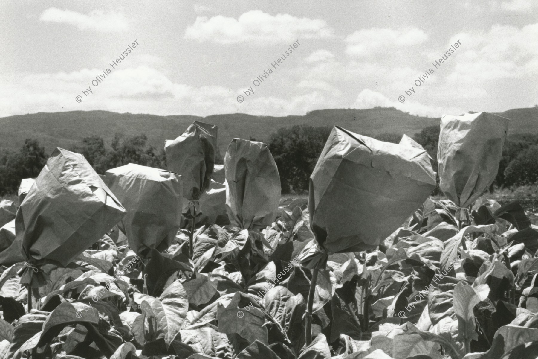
[request] What's the z-distance of the crumpled paper bag located at 365,189 from the camera?
Options: 2.35 m | 3.54 m
[reply] 2.35 m
[request] Camera distance of the plant stem located at 311,299?
Options: 5.41 m | 2.49 m
[reply] 2.49 m
[request] Find the depth of the paper bag covering plant located at 193,166.
Options: 2.51 m | 4.15 m | 6.85 m | 11.33 m
[reply] 4.15 m
[request] Is the gap between the camera and the broad green leaf located at 168,310 smaller than 5 m?
Options: No | Yes
[reply] Yes
[request] Between the point at 273,194 and the point at 257,260, which is further from where the shot was taken?
Options: the point at 257,260 | the point at 273,194
[reply] the point at 273,194
[request] Distance, the crumpled paper bag located at 365,189 to the plant stem located at 311,299?
Options: 0.44 m | 0.93 m
[reply] 0.44 m
[request] How far is it from the point at 257,260 over to the point at 198,142?
Options: 1.84 m | 7.09 m | 3.61 m | 0.94 m
[reply] 0.94 m
[request] Would you say the point at 198,142 lies more than 3 m from where the camera is?
Options: Yes | No
[reply] Yes
